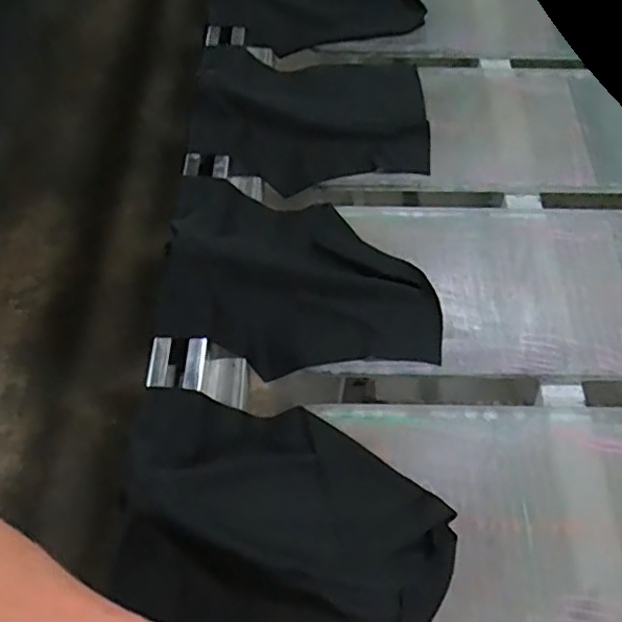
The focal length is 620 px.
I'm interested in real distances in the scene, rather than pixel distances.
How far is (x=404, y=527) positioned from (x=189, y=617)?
167 mm

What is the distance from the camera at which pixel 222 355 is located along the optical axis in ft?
1.805

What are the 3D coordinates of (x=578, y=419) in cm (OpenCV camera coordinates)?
(22.8, 9.2, 53.0)

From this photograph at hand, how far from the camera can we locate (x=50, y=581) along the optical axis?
33.2 cm

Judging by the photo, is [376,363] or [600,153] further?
[600,153]

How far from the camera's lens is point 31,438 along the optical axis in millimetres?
1236

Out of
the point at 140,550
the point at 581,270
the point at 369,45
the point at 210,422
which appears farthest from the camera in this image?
the point at 369,45

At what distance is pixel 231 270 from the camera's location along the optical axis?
569 mm

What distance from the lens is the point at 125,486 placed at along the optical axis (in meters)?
0.448

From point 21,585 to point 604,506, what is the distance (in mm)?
416

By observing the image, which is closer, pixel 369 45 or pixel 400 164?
pixel 400 164

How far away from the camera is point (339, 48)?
0.734 meters

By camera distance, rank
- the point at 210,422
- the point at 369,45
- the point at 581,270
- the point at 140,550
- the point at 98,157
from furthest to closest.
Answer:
the point at 98,157 > the point at 369,45 > the point at 581,270 > the point at 210,422 > the point at 140,550

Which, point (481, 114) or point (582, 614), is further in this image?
point (481, 114)

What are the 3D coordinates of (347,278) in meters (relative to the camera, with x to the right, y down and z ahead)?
(0.034, -0.031, 0.592)

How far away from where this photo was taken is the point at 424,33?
759mm

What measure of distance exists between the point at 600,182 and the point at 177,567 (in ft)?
1.807

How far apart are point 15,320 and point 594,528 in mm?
1233

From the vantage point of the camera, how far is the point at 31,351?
133.0 centimetres

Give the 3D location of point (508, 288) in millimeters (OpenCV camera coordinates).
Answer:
(187, -21, 588)

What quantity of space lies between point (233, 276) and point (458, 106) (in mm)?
331

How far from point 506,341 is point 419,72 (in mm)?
345

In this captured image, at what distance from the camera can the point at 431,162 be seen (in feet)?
2.154
